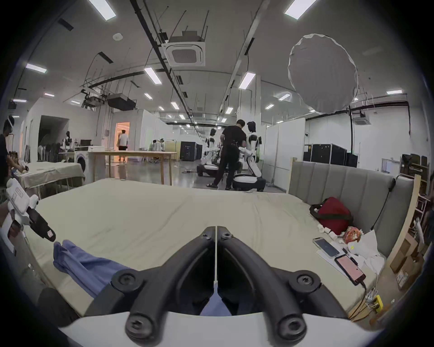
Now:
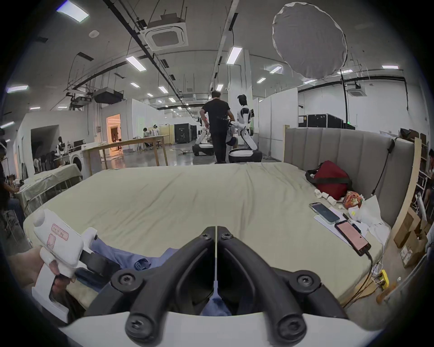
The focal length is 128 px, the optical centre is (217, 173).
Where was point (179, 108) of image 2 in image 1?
[187, 125]
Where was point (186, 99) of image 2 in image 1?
[196, 118]
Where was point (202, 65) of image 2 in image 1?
[215, 86]
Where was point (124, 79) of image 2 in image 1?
[139, 88]
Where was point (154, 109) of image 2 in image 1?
[163, 123]
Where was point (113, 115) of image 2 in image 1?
[123, 122]
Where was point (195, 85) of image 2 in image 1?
[206, 105]
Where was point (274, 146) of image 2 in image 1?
[277, 174]
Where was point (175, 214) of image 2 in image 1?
[179, 218]
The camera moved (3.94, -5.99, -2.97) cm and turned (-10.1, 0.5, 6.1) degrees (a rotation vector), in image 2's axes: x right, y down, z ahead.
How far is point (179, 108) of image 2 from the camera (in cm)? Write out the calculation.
In image 1: (187, 125)
Lens distortion: too large to triangulate
Estimated depth ≈ 699.7 cm
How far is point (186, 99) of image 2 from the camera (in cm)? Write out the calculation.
In image 1: (196, 118)
Lens distortion: too large to triangulate
Estimated depth ≈ 719.7 cm
